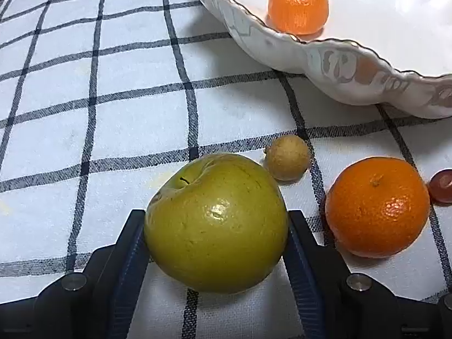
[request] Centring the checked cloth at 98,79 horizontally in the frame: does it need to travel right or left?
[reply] right
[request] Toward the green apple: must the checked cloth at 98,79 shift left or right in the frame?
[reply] right
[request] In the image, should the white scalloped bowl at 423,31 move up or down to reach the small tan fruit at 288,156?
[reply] down
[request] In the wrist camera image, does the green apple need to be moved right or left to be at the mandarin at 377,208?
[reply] right
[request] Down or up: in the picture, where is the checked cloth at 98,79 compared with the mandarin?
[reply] up
